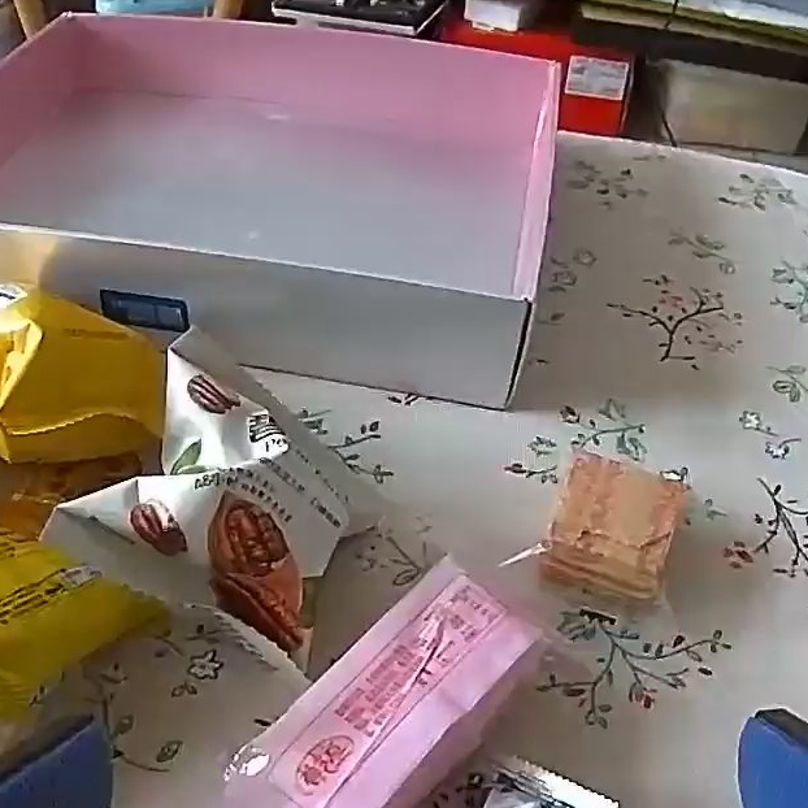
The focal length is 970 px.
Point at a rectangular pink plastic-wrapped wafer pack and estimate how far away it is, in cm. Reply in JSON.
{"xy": [407, 704], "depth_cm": 21.7}
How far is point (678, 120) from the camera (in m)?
1.099
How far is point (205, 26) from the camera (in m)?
0.426
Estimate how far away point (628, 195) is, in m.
0.429
